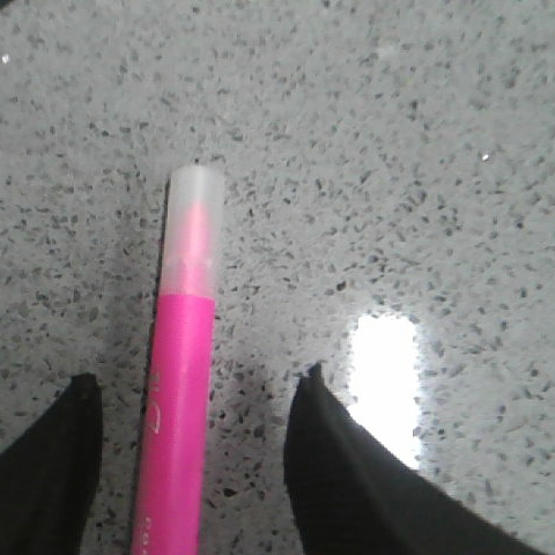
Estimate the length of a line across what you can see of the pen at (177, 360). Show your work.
True size ≈ 1.6 cm
Edge pixels: (149, 358), (211, 363)
Size in the image = sqrt((211 - 149)^2 + (363 - 358)^2) = 62 px
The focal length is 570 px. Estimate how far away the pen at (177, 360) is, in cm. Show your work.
Depth = focal length * true size / size in the image = 570 * 1.6 / 62 = 14.7 cm
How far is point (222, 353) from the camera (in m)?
0.153
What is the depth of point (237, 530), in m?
0.143
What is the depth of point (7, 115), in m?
0.174
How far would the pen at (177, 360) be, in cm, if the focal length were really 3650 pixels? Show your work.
Depth = focal length * true size / size in the image = 3650 * 1.6 / 62 = 94.2 cm
